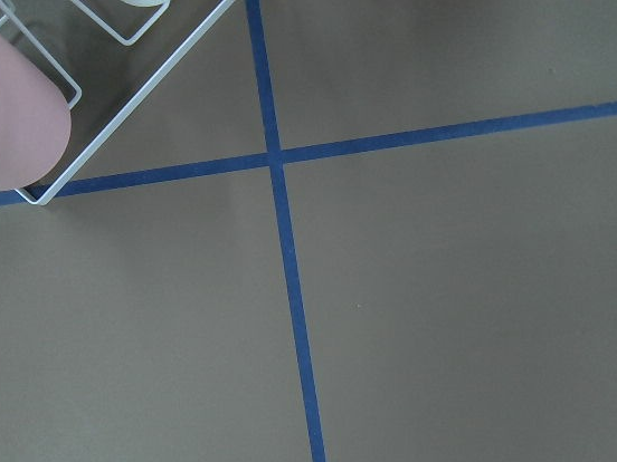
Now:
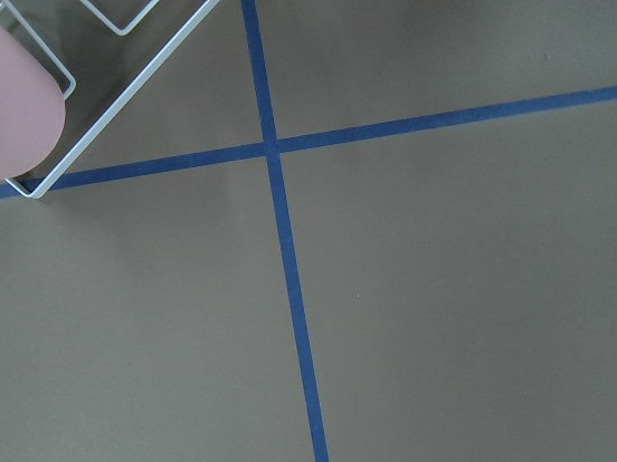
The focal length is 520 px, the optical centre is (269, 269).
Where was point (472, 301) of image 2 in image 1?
[471, 313]
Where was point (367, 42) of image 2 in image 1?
[371, 54]
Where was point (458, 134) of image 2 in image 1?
[461, 147]
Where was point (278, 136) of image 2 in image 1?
[282, 147]
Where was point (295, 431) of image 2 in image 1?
[294, 437]
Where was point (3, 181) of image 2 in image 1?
[11, 190]
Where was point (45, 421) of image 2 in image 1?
[48, 423]
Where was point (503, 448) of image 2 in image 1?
[499, 458]
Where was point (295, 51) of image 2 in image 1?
[300, 62]
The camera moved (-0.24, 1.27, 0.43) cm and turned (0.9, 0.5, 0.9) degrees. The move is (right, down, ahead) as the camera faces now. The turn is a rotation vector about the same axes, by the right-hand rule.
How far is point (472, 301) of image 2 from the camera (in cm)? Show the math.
In image 1: (471, 313)
Lens distortion: small
With the camera's turn undone = (471, 313) rotated by (-0.9, -0.5, -0.9) degrees = (467, 318)
Parallax in y = 318 − 301 = 17 px
Pixels from centre = 318 − 269 = 49 px
Depth = (focal length × move down − pixels from centre × move ahead) ÷ parallax = (520 × 1.27 − 49 × 0.43) ÷ 17 = (660.4 − 21.07) ÷ 17 = 639.33 ÷ 17 = 37.6 cm
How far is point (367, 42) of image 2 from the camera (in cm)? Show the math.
In image 1: (371, 54)
Lens distortion: small
With the camera's turn undone = (371, 54) rotated by (-0.9, -0.5, -0.9) degrees = (362, 62)
Parallax in y = 62 − 42 = 20 px
Pixels from centre = 62 − 269 = -207 px
Depth = (focal length × move down − pixels from centre × move ahead) ÷ parallax = (520 × 1.27 − (-207) × 0.43) ÷ 20 = (660.4 − (-89.01)) ÷ 20 = 749.41 ÷ 20 = 37.5 cm
